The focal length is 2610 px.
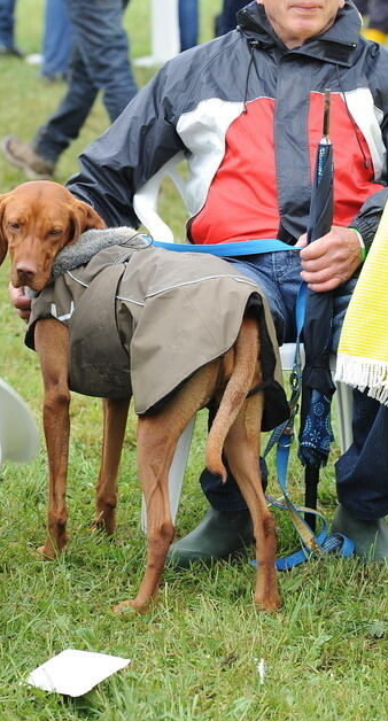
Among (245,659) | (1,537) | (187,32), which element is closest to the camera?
(245,659)

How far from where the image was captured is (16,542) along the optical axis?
296 inches

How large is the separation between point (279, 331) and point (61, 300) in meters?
0.77

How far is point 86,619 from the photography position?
651 centimetres

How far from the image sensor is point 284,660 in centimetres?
614

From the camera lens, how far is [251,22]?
7.57 meters

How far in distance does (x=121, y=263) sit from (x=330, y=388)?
2.62ft

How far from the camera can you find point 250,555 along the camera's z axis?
741 cm

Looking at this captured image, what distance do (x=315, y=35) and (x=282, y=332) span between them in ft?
2.96

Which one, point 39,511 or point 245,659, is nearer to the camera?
point 245,659

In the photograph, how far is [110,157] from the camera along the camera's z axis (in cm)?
767

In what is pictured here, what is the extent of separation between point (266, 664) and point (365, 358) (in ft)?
2.91

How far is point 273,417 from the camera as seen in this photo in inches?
267

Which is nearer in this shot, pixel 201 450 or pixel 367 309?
pixel 367 309

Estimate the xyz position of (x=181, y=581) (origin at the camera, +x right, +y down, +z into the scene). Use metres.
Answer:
(-0.03, 0.60, 7.08)

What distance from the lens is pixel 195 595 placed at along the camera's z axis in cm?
680

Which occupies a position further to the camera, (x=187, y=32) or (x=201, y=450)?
(x=187, y=32)

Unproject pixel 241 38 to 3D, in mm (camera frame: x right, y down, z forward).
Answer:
(140, -946, 7673)

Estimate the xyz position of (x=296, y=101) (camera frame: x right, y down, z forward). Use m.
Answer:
(0.29, -0.73, 7.37)

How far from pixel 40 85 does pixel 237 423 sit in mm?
14162

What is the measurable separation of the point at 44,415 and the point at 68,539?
0.54 m

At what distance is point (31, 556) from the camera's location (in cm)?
722

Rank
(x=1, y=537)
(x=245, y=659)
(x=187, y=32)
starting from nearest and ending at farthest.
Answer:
1. (x=245, y=659)
2. (x=1, y=537)
3. (x=187, y=32)
